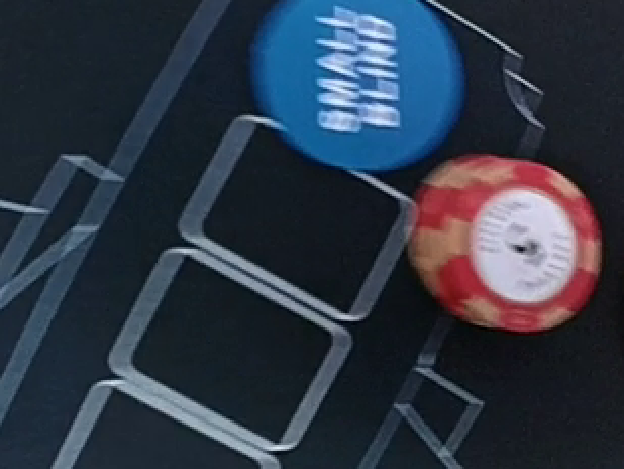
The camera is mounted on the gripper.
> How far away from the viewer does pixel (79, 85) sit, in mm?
approx. 157 millimeters
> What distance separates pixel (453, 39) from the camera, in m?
approx. 0.172 meters
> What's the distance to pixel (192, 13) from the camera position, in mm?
approx. 162 millimeters
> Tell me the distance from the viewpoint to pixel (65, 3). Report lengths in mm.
approx. 158 millimeters
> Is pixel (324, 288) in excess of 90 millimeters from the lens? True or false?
true
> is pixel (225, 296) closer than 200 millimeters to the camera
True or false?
true
